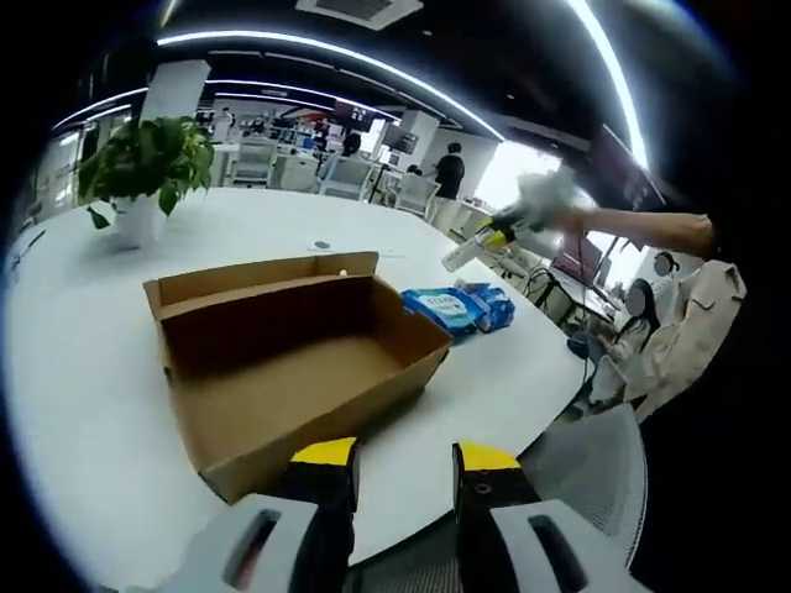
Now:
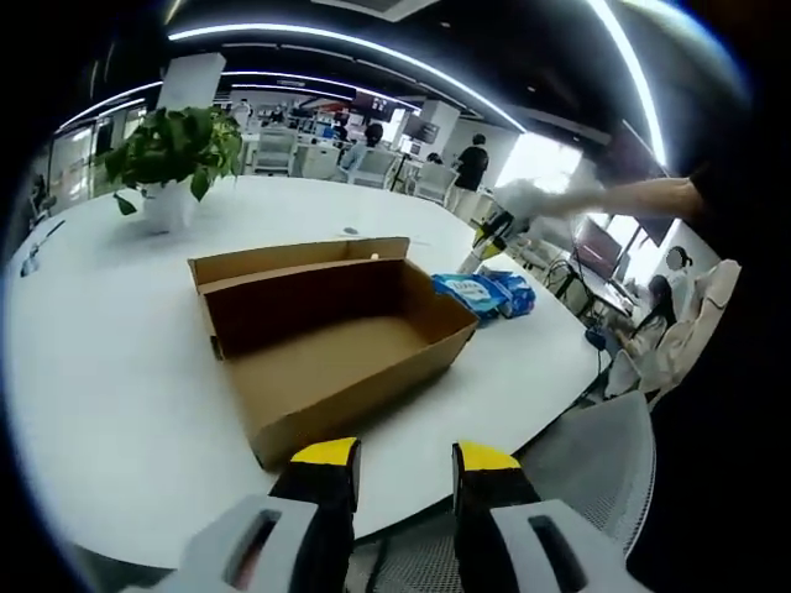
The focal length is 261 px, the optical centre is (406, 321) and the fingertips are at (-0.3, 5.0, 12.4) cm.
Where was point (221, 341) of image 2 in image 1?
[176, 372]
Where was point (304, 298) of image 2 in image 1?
[265, 321]
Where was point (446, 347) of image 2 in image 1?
[419, 370]
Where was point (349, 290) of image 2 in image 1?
[314, 311]
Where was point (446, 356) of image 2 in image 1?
[419, 378]
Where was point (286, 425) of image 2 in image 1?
[243, 464]
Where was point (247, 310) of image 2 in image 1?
[205, 336]
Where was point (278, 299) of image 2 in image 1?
[237, 324]
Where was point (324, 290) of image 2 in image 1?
[287, 312]
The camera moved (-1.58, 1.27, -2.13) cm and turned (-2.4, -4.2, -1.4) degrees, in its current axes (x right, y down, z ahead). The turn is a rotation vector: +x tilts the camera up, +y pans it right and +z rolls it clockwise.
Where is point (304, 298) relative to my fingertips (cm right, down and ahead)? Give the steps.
In image 1: (265, 321)
Lens distortion: too large to triangulate
Depth ≈ 30.6 cm
Right of the camera ≈ -12.7 cm
Down from the camera ≈ -2.9 cm
From the fingertips = (right, down, depth) - fingertips = (-12.7, -2.9, 30.6) - (-0.3, 5.0, 12.4) = (-12.4, -7.9, 18.2) cm
Would the fingertips close on that exact spot? no
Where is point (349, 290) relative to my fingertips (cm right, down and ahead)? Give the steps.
In image 1: (314, 311)
Lens distortion: too large to triangulate
Depth ≈ 35.1 cm
Right of the camera ≈ -8.0 cm
Down from the camera ≈ -4.3 cm
From the fingertips = (right, down, depth) - fingertips = (-8.0, -4.3, 35.1) - (-0.3, 5.0, 12.4) = (-7.7, -9.3, 22.7) cm
Would the fingertips close on that exact spot? no
